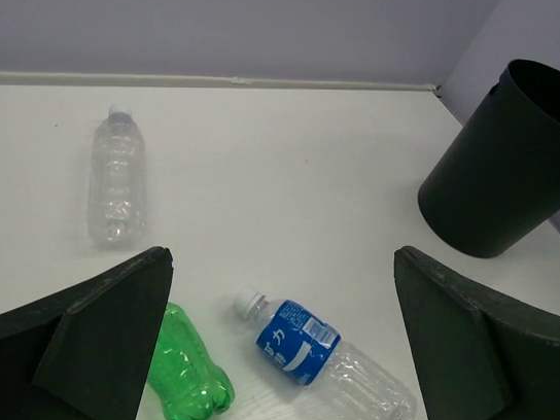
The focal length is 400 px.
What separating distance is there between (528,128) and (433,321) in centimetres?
46.9

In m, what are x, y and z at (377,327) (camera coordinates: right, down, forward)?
(0.120, 0.146, 0.493)

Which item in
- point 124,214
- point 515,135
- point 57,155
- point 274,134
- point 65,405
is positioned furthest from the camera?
point 274,134

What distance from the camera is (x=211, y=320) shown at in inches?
17.44

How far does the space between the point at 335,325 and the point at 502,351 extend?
426 millimetres

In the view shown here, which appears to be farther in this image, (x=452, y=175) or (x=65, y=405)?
(x=452, y=175)

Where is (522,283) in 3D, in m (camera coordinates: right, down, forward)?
(0.385, 0.117, 0.619)

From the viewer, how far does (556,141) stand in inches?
17.99

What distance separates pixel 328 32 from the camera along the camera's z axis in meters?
0.758

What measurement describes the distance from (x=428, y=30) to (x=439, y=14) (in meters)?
0.035

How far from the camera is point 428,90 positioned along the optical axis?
97.1 cm

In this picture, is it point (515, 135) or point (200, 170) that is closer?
point (515, 135)

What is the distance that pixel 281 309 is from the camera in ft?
1.332

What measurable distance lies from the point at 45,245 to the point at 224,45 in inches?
17.53

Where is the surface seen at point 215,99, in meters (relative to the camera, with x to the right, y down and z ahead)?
(-0.110, -0.190, 0.694)

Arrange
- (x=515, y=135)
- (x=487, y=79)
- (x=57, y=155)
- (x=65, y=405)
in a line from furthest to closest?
(x=487, y=79), (x=57, y=155), (x=515, y=135), (x=65, y=405)

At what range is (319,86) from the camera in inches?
32.58

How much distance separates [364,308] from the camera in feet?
1.666

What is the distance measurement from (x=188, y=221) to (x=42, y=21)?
36.2cm

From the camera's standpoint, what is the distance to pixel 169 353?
1.199 feet

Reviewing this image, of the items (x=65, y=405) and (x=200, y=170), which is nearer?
(x=65, y=405)

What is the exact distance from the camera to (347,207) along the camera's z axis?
2.020 feet

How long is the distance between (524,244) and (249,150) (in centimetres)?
50.3
